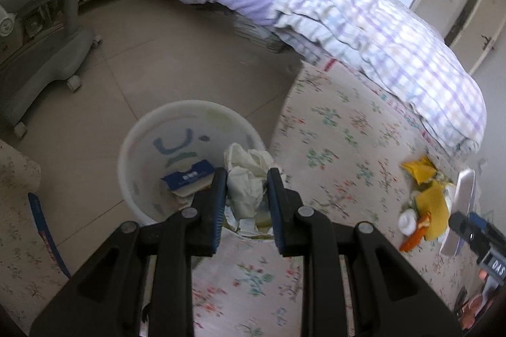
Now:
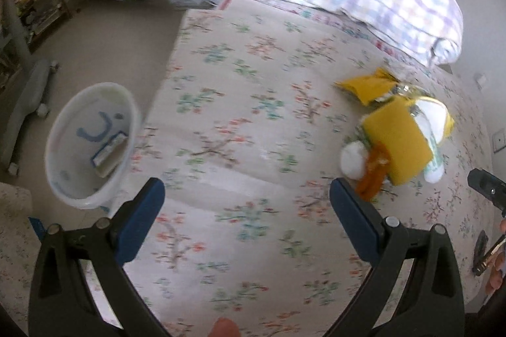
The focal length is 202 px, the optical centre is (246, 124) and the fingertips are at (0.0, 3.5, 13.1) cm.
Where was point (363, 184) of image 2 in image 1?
[408, 238]
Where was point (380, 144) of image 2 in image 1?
[426, 213]
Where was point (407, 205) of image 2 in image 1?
[425, 256]
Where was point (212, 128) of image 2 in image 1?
[333, 185]
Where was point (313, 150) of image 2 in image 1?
[386, 212]
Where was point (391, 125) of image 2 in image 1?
[433, 201]
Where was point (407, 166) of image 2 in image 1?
[437, 229]
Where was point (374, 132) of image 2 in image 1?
[424, 205]
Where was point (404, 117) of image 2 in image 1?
[440, 197]
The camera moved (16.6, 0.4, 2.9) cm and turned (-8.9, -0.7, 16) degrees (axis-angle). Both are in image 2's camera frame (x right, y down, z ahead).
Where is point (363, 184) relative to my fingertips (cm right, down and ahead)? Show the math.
Match in image 1: (408, 238)
Lens distortion: too large to triangulate
Depth by eye ≈ 16.8 cm
Right of the camera ≈ 11.5 cm
Down from the camera ≈ 5.9 cm
Offset = (right, down, depth) - fingertips = (11.5, 5.9, 16.8) - (0.0, 3.5, 13.1) = (11.5, 2.4, 3.7) cm
If I closed now, would that point be between the fingertips? no
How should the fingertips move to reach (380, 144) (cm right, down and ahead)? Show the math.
Match in image 1: (426, 213)
Lens distortion: too large to triangulate
Depth by eye ≈ 16.9 cm
Right of the camera ≈ 13.3 cm
Down from the camera ≈ 2.0 cm
Offset = (right, down, depth) - fingertips = (13.3, 2.0, 16.9) - (0.0, 3.5, 13.1) = (13.3, -1.5, 3.8) cm
If I closed now, would that point be between the fingertips? no
